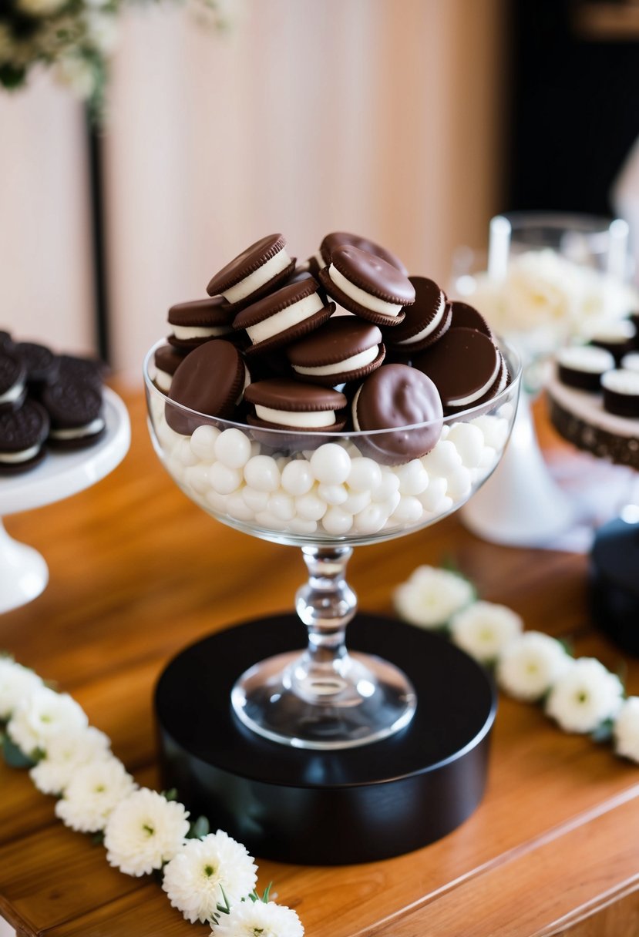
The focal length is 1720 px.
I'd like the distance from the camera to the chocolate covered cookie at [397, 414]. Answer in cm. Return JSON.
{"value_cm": 80.8}
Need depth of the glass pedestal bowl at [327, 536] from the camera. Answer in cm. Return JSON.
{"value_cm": 83.5}
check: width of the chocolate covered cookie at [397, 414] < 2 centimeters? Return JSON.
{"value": false}
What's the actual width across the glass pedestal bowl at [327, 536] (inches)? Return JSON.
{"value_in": 6.0}
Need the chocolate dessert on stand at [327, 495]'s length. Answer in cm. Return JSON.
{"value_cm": 31.5}
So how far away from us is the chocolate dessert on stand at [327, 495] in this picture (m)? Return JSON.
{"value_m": 0.806}
